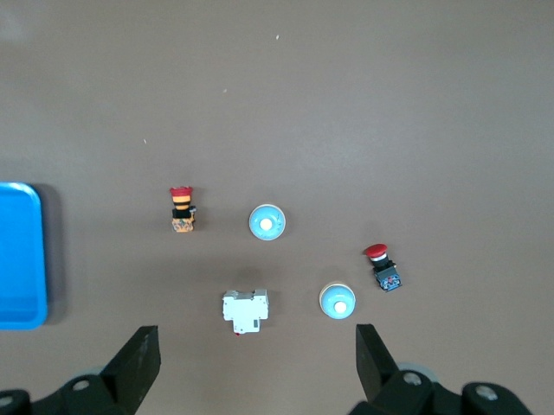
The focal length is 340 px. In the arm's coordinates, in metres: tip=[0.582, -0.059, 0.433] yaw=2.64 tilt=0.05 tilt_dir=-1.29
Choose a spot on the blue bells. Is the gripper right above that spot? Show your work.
Blue bells: pixel (267, 223)
Where the gripper would land: (279, 225)
Error right in the image ≈ -0.019 m
Error up in the image ≈ 0.003 m
Image right, in the arm's axes = (cos(yaw), sin(yaw)) = (cos(2.64), sin(2.64)) = (-0.877, 0.481)
Image up, in the arm's axes = (-sin(yaw), cos(yaw)) = (-0.481, -0.877)
Move = error right × image right + error up × image up = -0.019 × (-0.877, 0.481) + 0.003 × (-0.481, -0.877) = (0.015, -0.012) m
Target = tip + move = (0.582, -0.059) + (0.015, -0.012) = (0.597, -0.071) m
Length of the move = √(0.015² + (-0.012)²) = 0.019 m
Lined up (within 0.02 m)? 0.019 < 0.02, so yes
